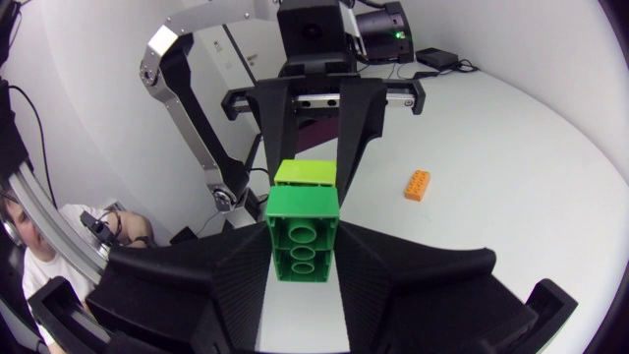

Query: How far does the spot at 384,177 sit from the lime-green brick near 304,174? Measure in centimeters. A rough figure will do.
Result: 40
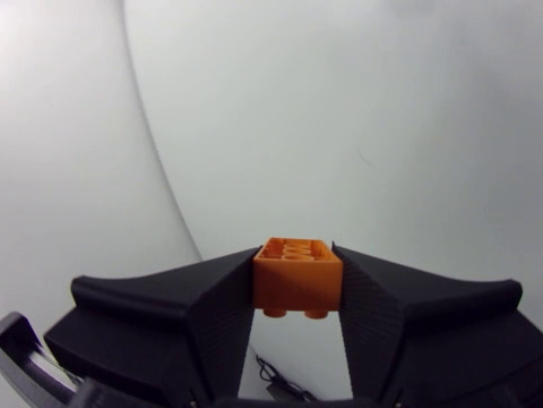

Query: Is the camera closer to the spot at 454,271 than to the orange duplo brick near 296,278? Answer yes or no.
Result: no
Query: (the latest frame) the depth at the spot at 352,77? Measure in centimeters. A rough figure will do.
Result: 19
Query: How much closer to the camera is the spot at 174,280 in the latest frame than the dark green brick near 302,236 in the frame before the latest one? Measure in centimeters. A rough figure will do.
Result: 5
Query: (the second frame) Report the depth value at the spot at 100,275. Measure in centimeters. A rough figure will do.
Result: 52
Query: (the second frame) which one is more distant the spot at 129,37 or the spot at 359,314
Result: spot at 129,37
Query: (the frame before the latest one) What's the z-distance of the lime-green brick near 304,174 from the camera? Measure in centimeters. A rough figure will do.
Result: 12
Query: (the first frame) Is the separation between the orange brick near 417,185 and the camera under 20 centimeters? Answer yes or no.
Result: no
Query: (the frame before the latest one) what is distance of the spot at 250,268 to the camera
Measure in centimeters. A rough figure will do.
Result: 7
